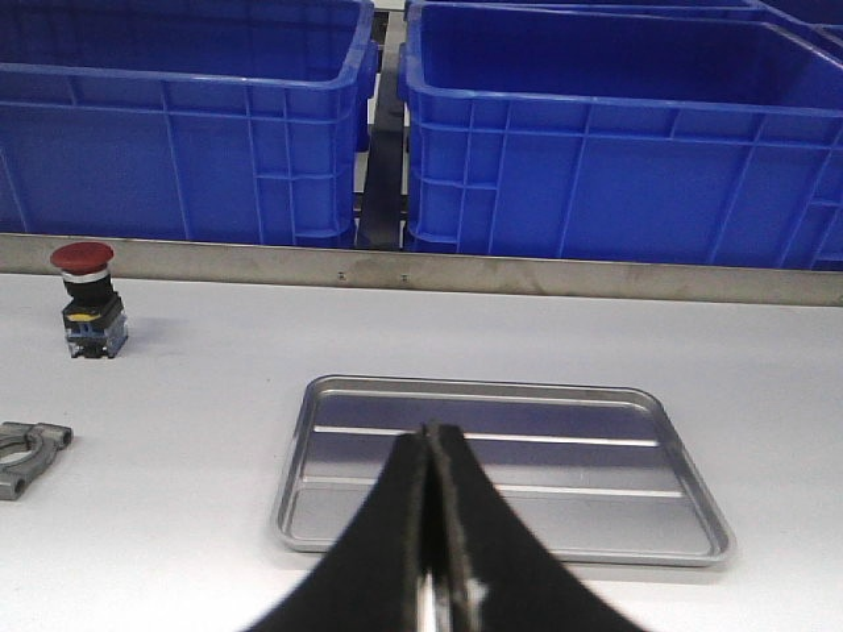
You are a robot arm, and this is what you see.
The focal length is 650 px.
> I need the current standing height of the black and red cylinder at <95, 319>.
7.5cm
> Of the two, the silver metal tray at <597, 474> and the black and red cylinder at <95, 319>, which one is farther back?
the black and red cylinder
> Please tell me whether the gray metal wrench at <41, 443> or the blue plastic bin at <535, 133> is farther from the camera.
the blue plastic bin
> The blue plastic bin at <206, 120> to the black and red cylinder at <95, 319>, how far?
17.6cm
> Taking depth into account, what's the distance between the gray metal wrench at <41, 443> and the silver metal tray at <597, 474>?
31.9cm
